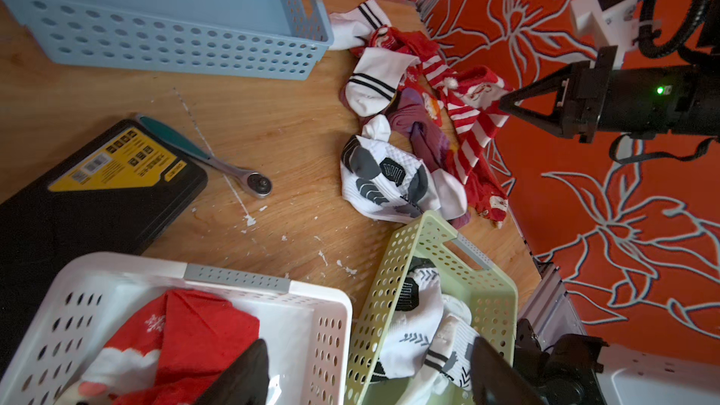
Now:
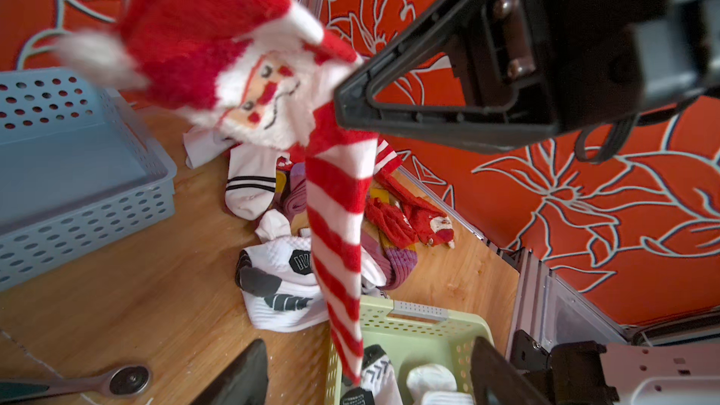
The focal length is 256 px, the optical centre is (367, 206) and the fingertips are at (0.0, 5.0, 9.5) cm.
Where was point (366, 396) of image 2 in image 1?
[413, 287]
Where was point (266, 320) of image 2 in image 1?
[354, 196]
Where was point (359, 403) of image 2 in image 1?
[407, 289]
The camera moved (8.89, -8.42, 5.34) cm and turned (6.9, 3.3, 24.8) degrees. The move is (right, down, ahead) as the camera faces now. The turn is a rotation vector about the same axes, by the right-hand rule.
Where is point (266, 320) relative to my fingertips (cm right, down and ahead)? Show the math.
Same point in image 1: (354, 196)
Lens distortion: small, but non-square pixels can throw off triangulation
Estimated depth ≈ 30.8 cm
Right of the camera ≈ -12.2 cm
Down from the camera ≈ 12.9 cm
Offset = (right, down, depth) - fingertips = (-12.2, 12.9, 30.8) - (0.0, 5.0, 9.5) = (-12.2, 7.9, 21.3) cm
Between the fingers? no
